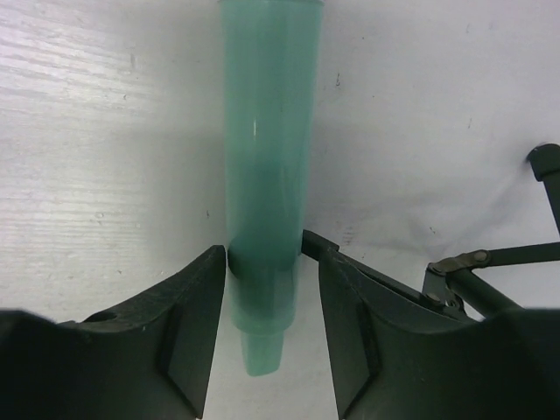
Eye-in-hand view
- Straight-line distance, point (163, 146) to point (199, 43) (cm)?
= 4.3
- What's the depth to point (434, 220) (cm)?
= 20.0
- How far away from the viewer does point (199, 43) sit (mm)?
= 131
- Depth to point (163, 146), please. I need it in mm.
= 142
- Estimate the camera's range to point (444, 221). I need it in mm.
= 202
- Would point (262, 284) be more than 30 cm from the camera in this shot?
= no
